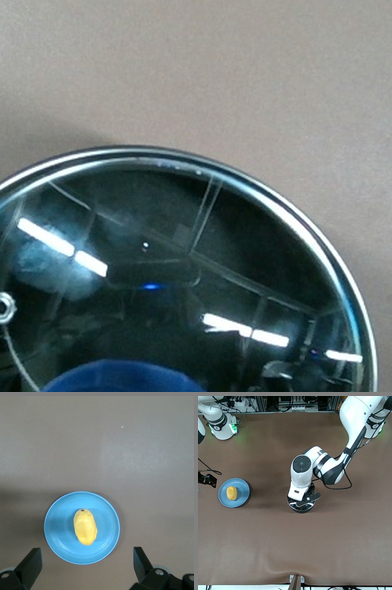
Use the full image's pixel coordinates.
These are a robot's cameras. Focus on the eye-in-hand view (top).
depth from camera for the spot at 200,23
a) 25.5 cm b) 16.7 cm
a
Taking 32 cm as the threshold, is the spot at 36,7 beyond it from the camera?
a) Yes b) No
b
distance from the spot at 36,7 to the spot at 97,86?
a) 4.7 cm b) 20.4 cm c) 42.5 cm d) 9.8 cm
a
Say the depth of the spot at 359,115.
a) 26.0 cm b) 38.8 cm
a
